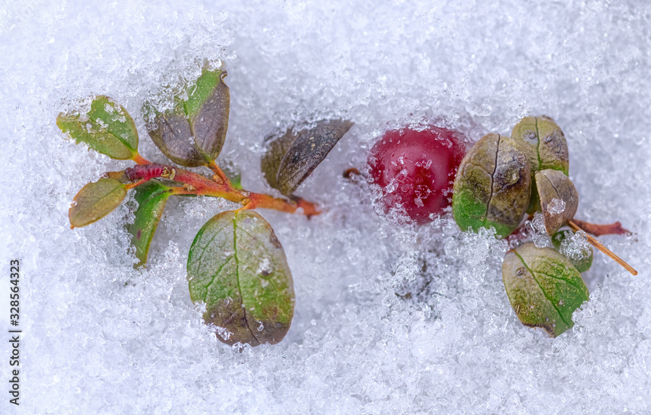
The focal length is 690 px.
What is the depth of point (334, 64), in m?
0.07
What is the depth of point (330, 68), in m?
0.07
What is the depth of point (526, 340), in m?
0.06
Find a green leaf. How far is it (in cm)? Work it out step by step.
Position in the image: (242, 279)
Opposite edges: (220, 214), (263, 343)
Apparent size = √((263 - 220)² + (343 - 214)²) = 136 px
True size ≈ 1.2 cm
Distance from the camera = focal length · true size / apparent size = 690 · 1.2 / 136 = 6.1 cm
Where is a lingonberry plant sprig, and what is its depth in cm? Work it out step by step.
Position in the image: (226, 238)
Opposite edges: (106, 97), (293, 300)
Apparent size = √((293 - 106)² + (300 - 97)²) = 276 px
True size ≈ 2.4 cm
Distance from the camera = focal length · true size / apparent size = 690 · 2.4 / 276 = 6.0 cm
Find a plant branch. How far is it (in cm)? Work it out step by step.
Position in the image: (211, 188)
Opposite edges: (108, 172), (319, 212)
Apparent size = √((319 - 108)² + (212 - 172)²) = 215 px
True size ≈ 1.9 cm
Distance from the camera = focal length · true size / apparent size = 690 · 1.9 / 215 = 6.1 cm
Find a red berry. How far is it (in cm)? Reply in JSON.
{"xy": [416, 169], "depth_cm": 6.2}
